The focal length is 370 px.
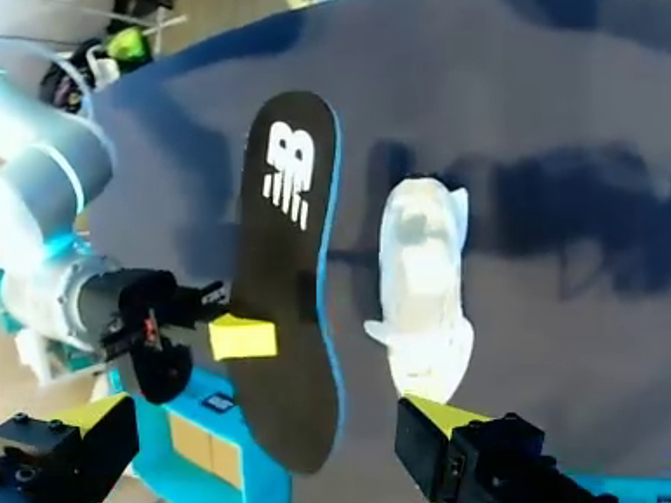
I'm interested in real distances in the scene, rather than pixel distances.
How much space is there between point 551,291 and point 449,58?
0.309 metres

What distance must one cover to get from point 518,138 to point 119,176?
795 millimetres

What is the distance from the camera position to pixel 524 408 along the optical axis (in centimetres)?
41.8

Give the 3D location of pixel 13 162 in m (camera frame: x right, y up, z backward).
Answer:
(-0.316, 0.095, -0.255)

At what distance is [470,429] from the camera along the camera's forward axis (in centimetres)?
7.5

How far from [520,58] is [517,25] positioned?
47mm

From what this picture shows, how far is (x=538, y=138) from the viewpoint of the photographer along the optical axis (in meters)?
0.378

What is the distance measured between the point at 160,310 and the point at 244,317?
0.224ft

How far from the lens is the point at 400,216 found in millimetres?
371

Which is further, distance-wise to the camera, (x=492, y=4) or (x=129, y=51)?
(x=129, y=51)

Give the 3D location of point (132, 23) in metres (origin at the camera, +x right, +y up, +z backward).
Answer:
(-1.140, 1.405, -1.654)

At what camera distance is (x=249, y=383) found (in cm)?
24.5

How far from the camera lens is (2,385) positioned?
1633mm

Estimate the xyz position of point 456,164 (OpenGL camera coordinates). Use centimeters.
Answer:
(15.1, 10.5, -42.8)

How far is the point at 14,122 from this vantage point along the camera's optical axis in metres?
0.274

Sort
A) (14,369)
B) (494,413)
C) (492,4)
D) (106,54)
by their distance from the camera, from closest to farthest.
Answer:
1. (492,4)
2. (494,413)
3. (106,54)
4. (14,369)

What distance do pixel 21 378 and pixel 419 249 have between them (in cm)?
280.2

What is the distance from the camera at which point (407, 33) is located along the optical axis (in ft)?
1.385

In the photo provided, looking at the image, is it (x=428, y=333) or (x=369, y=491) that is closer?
(x=428, y=333)

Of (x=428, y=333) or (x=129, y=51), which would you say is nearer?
(x=428, y=333)

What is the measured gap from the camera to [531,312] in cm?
40.8

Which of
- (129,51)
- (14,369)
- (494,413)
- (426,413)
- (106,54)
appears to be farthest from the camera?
(14,369)

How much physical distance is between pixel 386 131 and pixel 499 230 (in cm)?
18.9
